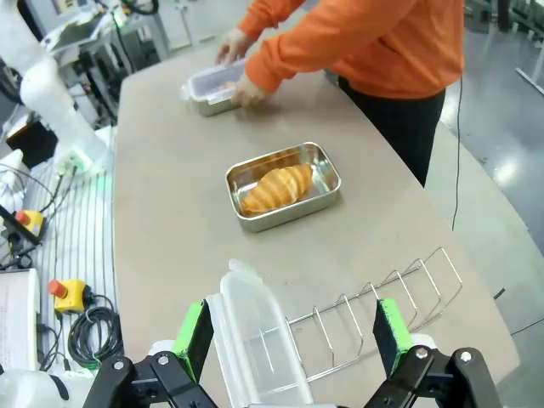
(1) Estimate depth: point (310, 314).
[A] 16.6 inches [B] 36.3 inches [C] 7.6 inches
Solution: A
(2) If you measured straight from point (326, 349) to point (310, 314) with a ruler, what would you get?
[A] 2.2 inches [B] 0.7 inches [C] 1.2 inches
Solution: A
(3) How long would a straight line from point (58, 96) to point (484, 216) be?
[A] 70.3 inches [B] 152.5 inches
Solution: A
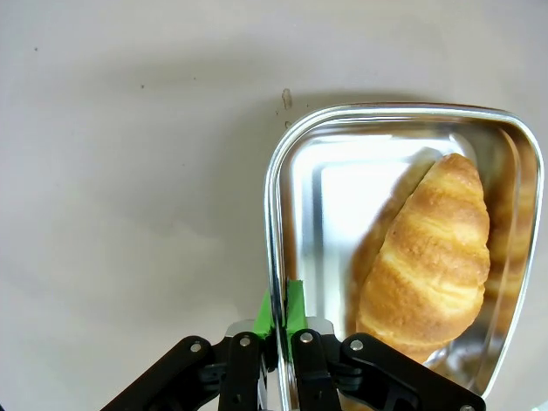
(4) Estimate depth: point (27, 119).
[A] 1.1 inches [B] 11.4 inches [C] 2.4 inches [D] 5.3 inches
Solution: D
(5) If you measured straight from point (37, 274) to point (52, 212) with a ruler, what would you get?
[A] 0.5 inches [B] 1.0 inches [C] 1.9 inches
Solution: C
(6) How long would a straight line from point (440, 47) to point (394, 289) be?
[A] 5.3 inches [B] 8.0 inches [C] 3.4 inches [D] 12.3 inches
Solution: A
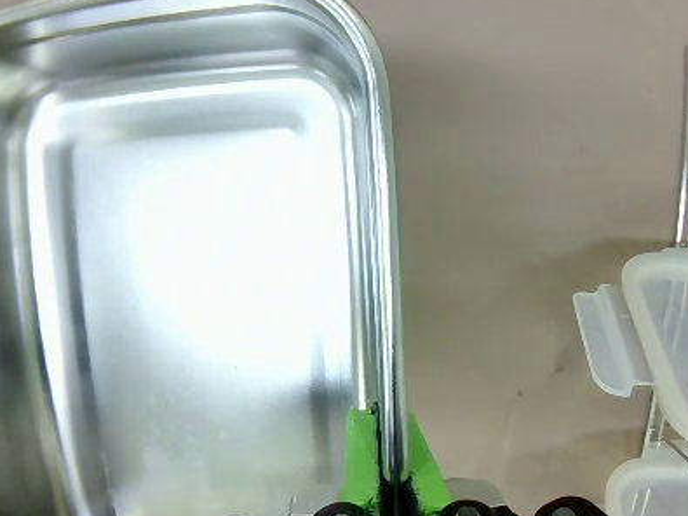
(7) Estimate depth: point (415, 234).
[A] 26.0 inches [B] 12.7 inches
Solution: B
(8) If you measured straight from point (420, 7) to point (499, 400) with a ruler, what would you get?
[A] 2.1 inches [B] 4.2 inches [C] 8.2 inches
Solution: C
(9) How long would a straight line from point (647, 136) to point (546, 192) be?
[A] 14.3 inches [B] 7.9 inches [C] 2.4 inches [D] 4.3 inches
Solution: C
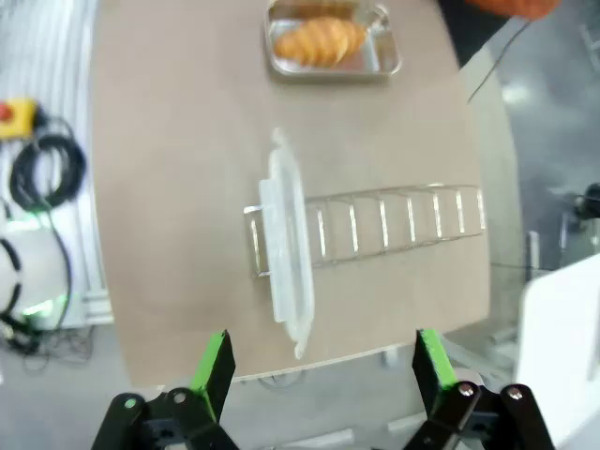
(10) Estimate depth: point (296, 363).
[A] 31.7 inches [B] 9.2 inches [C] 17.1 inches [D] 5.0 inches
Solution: C
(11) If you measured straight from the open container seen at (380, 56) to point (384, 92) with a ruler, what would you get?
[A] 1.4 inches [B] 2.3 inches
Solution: B
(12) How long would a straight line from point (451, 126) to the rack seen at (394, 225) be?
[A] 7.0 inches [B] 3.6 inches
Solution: A
